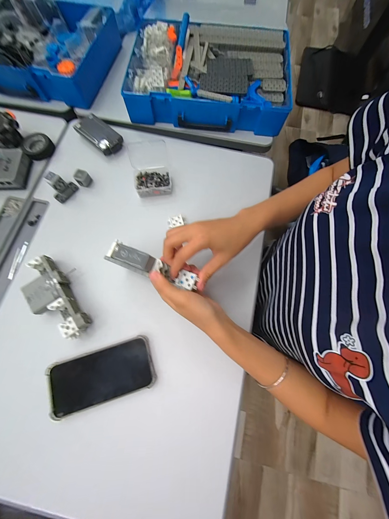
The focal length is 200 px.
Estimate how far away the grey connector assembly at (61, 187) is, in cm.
40.7
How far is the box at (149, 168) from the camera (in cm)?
42.2
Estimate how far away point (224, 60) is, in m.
0.436
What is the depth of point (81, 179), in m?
0.402
